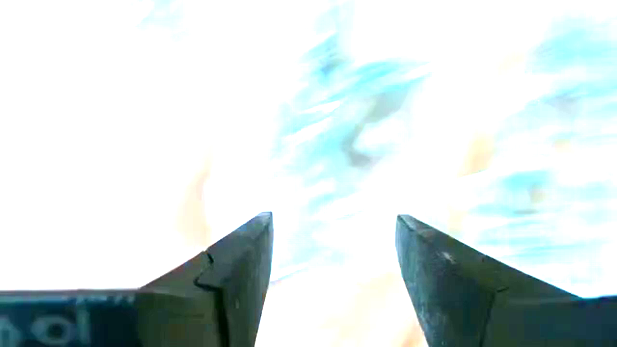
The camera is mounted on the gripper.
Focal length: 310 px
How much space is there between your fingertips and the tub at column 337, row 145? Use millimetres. Estimated at 93 mm.
